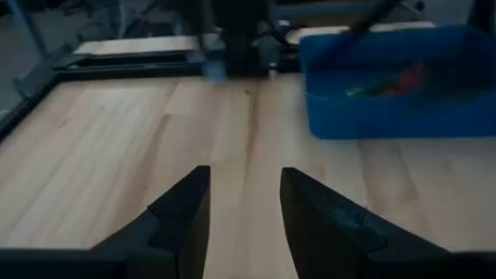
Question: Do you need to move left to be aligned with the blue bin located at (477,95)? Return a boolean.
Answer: False

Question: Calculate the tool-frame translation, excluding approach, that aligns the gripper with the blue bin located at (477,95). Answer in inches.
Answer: The gripper should go 10.9 inches to the right and 1.7 inches down.

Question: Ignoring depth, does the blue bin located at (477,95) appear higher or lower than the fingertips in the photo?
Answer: The blue bin located at (477,95) is higher in the photo.

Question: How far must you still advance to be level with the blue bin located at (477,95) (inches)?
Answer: I'd say 10.9 inches.

